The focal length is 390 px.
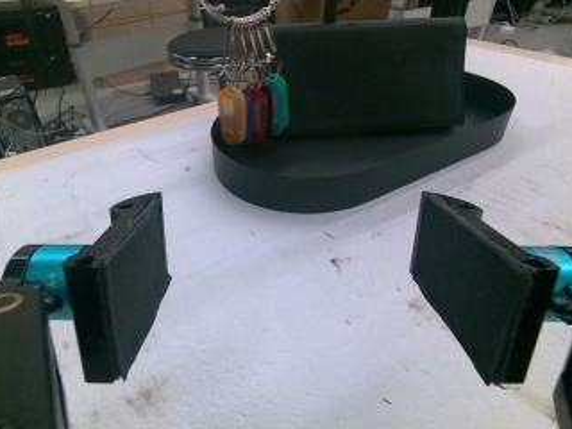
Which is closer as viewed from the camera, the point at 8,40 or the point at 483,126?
the point at 483,126

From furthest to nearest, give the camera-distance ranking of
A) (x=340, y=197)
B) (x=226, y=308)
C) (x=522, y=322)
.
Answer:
(x=340, y=197), (x=226, y=308), (x=522, y=322)

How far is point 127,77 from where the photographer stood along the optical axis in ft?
7.60

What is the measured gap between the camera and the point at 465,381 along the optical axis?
179 mm

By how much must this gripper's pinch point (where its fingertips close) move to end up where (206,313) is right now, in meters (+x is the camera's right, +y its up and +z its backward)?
(-0.043, -0.046, -0.091)

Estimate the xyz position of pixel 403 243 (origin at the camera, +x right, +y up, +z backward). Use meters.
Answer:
(0.074, -0.019, -0.253)

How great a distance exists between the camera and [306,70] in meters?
0.34

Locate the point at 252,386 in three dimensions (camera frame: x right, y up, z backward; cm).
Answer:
(-1.5, -7.8, -17.4)

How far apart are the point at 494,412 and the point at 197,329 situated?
0.452ft

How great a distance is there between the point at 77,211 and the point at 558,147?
40.4cm

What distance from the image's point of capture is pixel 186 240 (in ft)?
0.83

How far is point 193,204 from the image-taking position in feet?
0.94

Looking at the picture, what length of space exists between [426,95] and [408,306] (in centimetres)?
22.8

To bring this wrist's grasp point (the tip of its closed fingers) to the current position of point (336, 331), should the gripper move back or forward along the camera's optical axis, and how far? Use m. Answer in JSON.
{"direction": "forward", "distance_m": 0.085}

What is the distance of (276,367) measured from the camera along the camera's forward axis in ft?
0.60

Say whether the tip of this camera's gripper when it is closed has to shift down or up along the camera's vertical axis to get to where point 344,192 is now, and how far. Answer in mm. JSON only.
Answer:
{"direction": "up", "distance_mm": 23}

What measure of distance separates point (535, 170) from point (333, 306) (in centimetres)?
22.4

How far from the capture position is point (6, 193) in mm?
297

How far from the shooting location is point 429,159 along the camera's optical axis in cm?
30.4

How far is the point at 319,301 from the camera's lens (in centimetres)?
21.4

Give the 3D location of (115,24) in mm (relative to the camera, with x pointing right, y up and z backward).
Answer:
(-734, 818, -1605)

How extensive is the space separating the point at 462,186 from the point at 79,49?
164.9cm

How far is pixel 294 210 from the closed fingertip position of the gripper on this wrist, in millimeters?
161

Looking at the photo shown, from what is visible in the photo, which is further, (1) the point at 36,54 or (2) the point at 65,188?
(1) the point at 36,54

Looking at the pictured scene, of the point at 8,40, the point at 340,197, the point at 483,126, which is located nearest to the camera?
the point at 340,197

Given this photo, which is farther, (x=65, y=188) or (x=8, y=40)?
(x=8, y=40)
